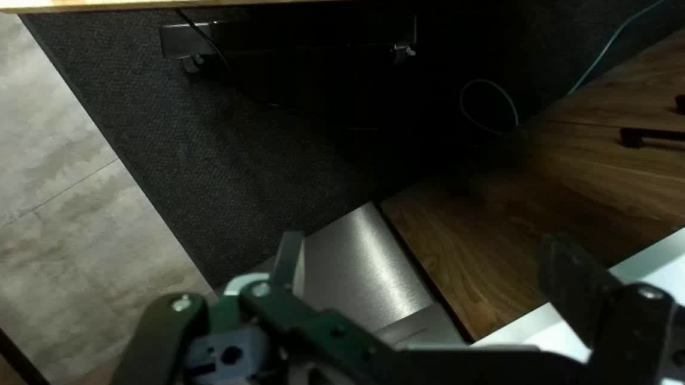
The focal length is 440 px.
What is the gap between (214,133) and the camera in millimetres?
1218

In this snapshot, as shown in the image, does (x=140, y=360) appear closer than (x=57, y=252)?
Yes

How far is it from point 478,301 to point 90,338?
1228 mm

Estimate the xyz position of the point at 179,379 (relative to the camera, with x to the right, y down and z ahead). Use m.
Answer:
(-0.032, 0.036, 0.084)

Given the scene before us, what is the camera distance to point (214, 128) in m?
1.215

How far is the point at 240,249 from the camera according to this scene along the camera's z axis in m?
1.292

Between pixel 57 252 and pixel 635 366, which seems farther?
pixel 57 252

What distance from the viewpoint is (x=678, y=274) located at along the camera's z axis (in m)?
0.502

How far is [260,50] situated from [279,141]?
250 millimetres

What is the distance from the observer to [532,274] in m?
0.576

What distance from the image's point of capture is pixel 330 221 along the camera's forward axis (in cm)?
130.4

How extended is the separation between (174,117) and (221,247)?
390mm

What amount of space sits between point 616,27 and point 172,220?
1.359m

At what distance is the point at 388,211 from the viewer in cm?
110.4

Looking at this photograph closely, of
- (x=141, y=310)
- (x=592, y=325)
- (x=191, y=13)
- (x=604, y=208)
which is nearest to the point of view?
(x=592, y=325)

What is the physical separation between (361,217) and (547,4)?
77.5 cm

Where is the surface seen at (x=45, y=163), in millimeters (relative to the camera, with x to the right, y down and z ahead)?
(-810, -79, 1195)

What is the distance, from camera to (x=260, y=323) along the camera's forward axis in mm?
105

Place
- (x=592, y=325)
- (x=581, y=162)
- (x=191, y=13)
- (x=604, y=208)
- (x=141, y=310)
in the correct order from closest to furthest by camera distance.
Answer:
1. (x=592, y=325)
2. (x=604, y=208)
3. (x=581, y=162)
4. (x=191, y=13)
5. (x=141, y=310)

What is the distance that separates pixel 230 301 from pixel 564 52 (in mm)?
1364

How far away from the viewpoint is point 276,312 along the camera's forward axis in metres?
0.105

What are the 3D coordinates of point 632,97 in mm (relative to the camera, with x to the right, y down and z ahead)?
(636, -208, 981)

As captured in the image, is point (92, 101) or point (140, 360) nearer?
point (140, 360)
